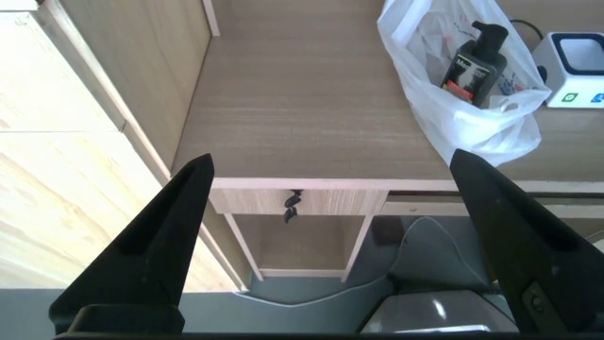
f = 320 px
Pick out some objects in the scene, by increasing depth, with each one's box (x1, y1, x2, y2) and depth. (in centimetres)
- black pump bottle: [442, 21, 509, 107]; 42.7 cm
- white payment speaker box: [533, 32, 604, 109]; 47.7 cm
- light wood cabinet: [0, 0, 604, 291]; 48.6 cm
- white plastic bag: [378, 0, 550, 166]; 57.8 cm

